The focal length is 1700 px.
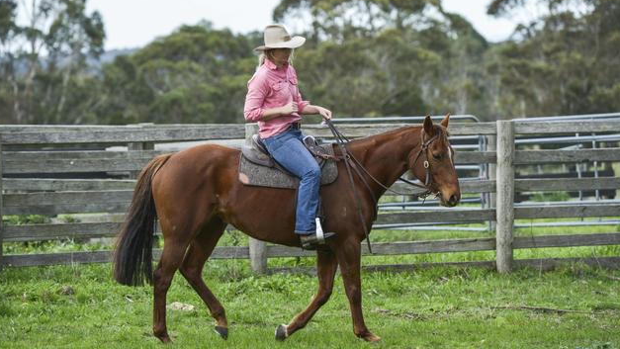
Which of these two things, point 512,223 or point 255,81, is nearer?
point 255,81

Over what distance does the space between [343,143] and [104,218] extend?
11909 mm

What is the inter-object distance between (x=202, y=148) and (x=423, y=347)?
2714 millimetres

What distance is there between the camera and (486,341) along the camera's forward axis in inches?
561

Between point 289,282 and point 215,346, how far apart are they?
527 centimetres

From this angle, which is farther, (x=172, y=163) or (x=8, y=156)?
(x=8, y=156)

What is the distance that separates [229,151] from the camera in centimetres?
1504

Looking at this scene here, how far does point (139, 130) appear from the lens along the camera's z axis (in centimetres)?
1999

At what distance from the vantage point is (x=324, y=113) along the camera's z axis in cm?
1446

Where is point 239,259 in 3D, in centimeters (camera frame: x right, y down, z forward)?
(-86, 104, 2070)

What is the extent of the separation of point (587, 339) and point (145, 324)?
13.5 ft

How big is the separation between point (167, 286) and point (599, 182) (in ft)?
26.9

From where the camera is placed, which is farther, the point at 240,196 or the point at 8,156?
the point at 8,156

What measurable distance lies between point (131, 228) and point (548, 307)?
4.55 metres

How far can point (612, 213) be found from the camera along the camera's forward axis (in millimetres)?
21075

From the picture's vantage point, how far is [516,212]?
20.7 m

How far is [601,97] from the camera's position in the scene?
78050 millimetres

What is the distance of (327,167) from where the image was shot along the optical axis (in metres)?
14.7

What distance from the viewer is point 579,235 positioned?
68.7 feet

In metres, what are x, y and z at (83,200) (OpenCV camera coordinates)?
(-2.63, 0.30, 19.72)

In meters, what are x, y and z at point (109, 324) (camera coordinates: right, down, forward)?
(-1.85, 1.39, 15.66)
